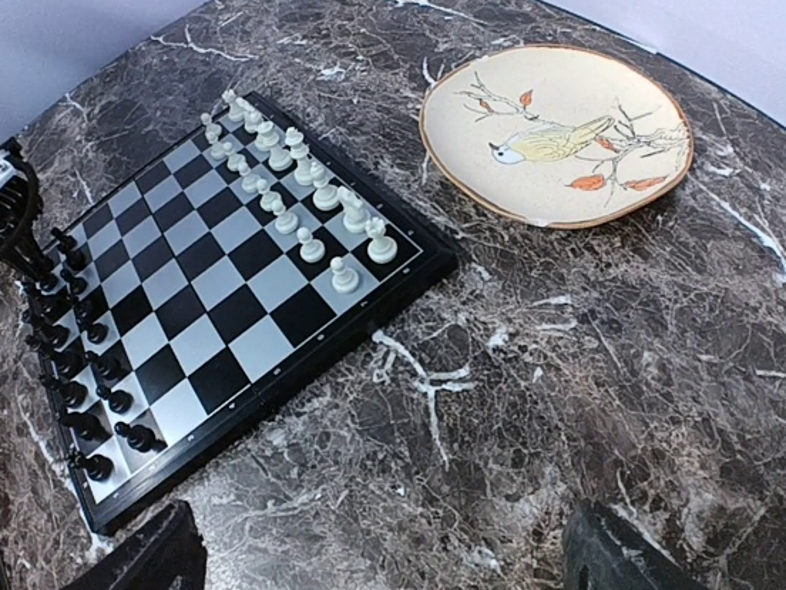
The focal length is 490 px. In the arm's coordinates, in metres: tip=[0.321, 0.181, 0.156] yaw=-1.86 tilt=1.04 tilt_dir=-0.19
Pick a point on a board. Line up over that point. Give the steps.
Board: at (245, 298)
Spot straight below the gripper: (437, 553)
Offset right in the picture ≈ -0.112 m
Offset up in the picture ≈ 0.151 m
Picture right, in the arm's axes = (cos(yaw), sin(yaw)) = (cos(-1.86), sin(-1.86)) = (-0.285, -0.958)
Picture up, in the arm's axes = (-sin(yaw), cos(yaw)) = (0.958, -0.285)
Move = offset right · picture right + offset up · picture up = -0.112 · (-0.285, -0.958) + 0.151 · (0.958, -0.285) = (0.177, 0.064) m
New position = tip + move = (0.321, 0.181) + (0.177, 0.064) = (0.498, 0.245) m
Length of the move = √(0.177² + 0.064²) = 0.188 m
Already lined up (within 0.02 m)? 0.188 ≥ 0.02, so no
